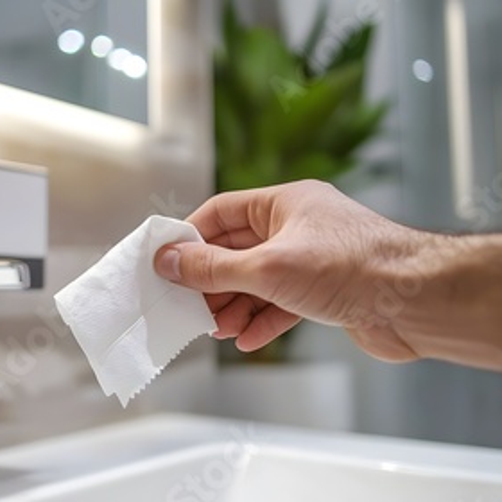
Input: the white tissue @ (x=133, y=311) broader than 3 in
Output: Yes
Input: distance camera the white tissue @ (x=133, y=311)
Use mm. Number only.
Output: 671
